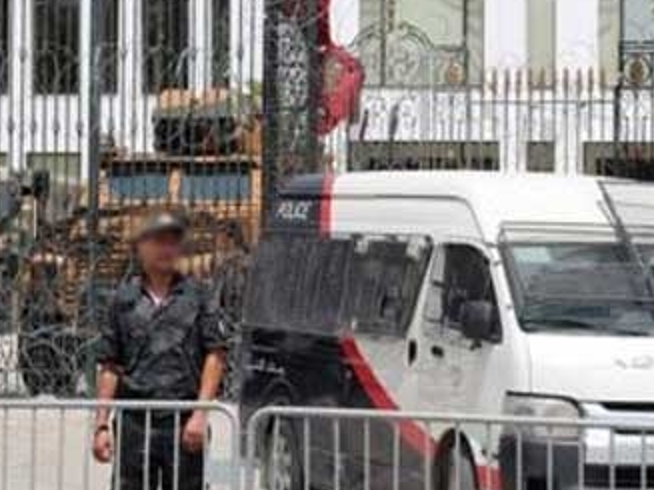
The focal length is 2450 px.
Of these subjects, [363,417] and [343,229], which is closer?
[363,417]

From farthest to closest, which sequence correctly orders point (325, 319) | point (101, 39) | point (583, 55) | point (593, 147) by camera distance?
point (583, 55), point (593, 147), point (101, 39), point (325, 319)

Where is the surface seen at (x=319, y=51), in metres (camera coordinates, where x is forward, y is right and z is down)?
(21.68, -0.07, -1.71)

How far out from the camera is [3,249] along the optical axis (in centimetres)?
2194

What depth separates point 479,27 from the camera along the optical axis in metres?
42.0

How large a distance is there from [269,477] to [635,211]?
3.47 m

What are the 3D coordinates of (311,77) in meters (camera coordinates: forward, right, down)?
(21.68, -0.14, -1.48)

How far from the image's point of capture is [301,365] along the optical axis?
47.7 ft

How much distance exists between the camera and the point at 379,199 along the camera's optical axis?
14471mm

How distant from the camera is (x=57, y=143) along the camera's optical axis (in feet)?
74.5

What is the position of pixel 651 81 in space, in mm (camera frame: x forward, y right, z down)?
(25328, 3300, -1677)

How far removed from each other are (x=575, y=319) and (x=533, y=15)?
2943 centimetres

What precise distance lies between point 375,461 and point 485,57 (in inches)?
1173

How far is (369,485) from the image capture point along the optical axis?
37.1ft

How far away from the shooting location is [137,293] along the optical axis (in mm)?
10284

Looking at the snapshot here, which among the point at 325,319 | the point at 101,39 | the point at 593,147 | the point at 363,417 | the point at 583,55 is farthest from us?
the point at 583,55

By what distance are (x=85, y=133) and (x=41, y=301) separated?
1.59 meters

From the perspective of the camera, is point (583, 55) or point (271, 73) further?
point (583, 55)

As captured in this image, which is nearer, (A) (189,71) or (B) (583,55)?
(A) (189,71)

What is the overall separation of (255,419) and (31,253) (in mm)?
11997

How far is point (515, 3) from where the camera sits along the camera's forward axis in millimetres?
41858

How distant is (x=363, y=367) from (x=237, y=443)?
3.84m

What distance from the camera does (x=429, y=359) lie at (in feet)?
44.5
